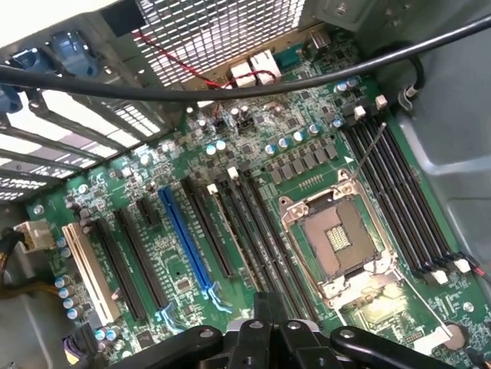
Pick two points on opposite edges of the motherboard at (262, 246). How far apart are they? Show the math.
Real size: about 32.9 cm
Endpoints: (56, 282), (443, 216)
Size in the image = sqrt((443 - 56)^2 + (282 - 216)^2) = 393 px
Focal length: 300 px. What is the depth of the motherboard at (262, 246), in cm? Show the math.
Distance = focal length * real size / size in the image = 300 * 32.9 / 393 = 25.1 cm
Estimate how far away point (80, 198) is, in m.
0.258
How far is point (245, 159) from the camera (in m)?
0.259
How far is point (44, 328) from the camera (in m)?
0.228
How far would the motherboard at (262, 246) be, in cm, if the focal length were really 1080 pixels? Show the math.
Distance = focal length * real size / size in the image = 1080 * 32.9 / 393 = 90.4 cm
